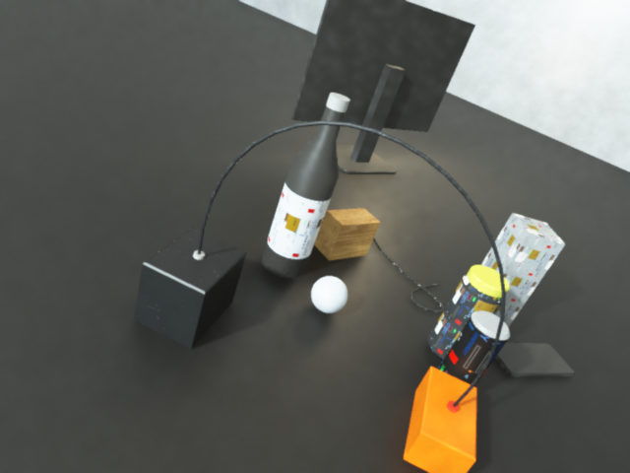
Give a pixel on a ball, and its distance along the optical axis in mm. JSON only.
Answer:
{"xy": [329, 295], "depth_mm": 713}

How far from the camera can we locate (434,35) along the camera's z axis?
1272 millimetres

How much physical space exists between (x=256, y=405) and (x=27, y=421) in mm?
233

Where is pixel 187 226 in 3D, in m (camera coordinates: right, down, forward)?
(-0.223, -0.018, 0.831)

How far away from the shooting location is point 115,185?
86.9cm

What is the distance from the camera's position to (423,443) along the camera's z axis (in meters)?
0.54

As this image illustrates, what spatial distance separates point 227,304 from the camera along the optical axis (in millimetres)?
678

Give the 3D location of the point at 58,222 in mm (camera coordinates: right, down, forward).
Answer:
(-394, -22, 731)

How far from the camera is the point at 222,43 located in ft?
7.08

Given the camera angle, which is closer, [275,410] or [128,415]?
[128,415]

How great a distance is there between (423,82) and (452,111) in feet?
4.05

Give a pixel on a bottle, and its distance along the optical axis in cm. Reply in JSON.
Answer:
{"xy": [305, 197], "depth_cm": 71.7}

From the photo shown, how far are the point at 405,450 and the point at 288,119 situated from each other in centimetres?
115.5

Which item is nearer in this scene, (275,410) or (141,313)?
(275,410)

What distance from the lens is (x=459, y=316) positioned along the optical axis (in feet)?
2.29

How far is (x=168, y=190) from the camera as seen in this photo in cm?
91.3

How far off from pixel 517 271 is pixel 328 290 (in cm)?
33.2

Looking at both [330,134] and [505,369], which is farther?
[505,369]

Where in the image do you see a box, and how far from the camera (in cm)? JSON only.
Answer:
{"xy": [523, 259], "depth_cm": 78.7}

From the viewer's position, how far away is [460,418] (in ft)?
1.87
